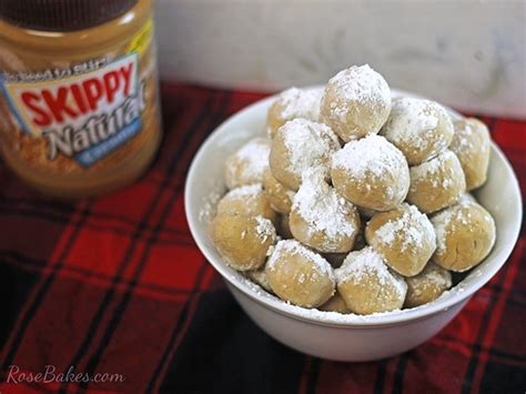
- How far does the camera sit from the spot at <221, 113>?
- about 70.6 cm
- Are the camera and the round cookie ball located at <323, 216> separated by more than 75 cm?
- no
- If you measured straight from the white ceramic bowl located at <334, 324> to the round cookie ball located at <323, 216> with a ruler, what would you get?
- about 4.7 cm
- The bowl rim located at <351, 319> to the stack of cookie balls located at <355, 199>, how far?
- about 5.2 cm
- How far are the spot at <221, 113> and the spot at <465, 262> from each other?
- about 23.9 cm
